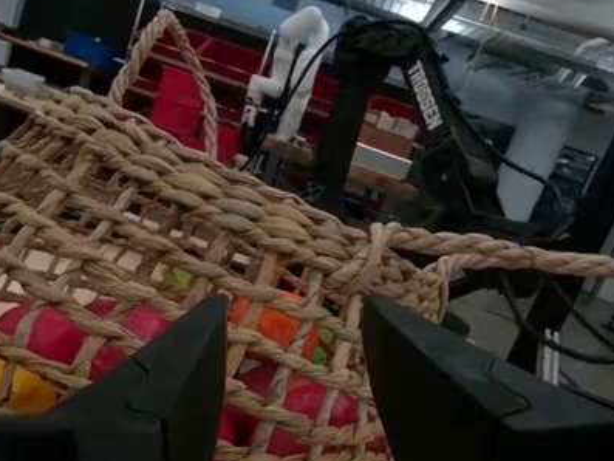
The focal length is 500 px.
Which one is farther, camera-wise: the spot at 191,433 or the spot at 486,181?

spot at 486,181

Let me know the depth of the spot at 549,324. Answer in millimeters. A rough figure will do. Number only.

681

How far into the scene is the spot at 392,437, counting from the camera, in millimeters? A rough figure will do. Number only.

93

